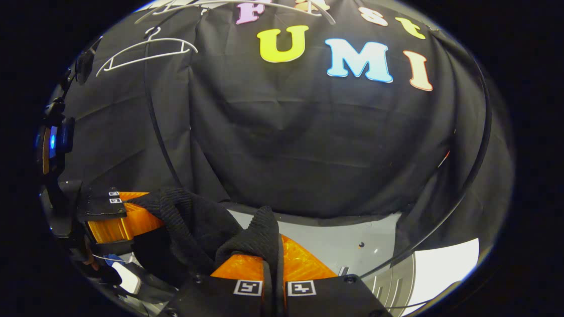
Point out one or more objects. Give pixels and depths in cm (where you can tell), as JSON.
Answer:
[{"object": "garment", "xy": [192, 224]}, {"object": "grey floor", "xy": [343, 234], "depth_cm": 93.7}]

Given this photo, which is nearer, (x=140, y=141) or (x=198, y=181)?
(x=140, y=141)

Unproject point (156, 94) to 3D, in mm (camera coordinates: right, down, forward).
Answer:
(-760, -469, 699)

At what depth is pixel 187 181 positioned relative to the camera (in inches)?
39.57

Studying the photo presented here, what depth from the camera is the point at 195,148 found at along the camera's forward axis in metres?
0.946

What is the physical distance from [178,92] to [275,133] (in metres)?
0.724

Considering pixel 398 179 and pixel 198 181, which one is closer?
pixel 398 179

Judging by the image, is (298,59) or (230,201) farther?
(230,201)

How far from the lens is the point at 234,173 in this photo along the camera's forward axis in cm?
104.4

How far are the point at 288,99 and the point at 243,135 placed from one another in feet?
1.174

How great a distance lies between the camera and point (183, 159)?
0.953 metres

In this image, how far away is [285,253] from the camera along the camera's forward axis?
0.099m

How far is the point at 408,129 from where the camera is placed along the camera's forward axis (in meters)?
0.682

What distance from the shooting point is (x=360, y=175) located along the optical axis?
891 mm

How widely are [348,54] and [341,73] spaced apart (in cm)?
14.0

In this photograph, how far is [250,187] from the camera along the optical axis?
1076mm

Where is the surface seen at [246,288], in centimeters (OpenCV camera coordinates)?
(-1.6, 7.2, 5.3)
